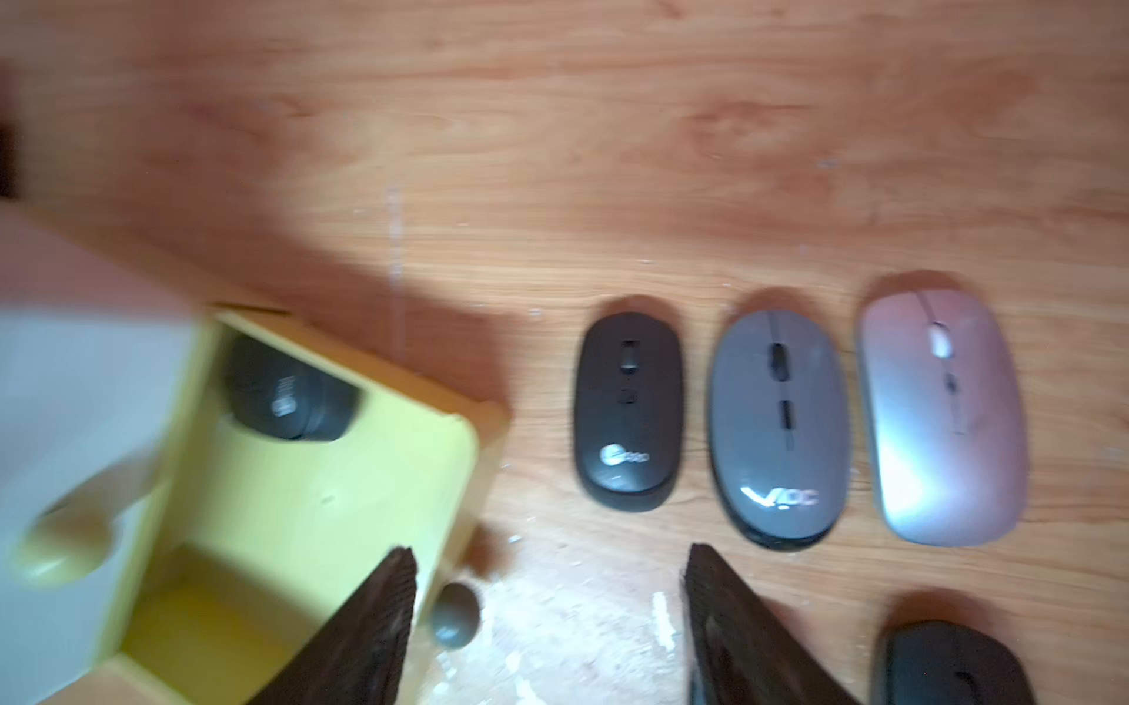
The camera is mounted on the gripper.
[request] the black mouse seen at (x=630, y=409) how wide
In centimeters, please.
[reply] 5.6 cm, roughly.
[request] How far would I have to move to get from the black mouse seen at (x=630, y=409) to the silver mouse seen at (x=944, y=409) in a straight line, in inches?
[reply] About 5.4 in apart.
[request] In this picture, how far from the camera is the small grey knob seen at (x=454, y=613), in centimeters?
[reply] About 21.1 cm from the camera.
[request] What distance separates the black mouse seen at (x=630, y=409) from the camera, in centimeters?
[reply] It's about 19.9 cm away.
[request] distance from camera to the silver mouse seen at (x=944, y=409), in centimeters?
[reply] Around 17.4 cm.
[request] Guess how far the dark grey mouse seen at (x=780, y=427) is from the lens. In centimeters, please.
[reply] 18.3 cm.
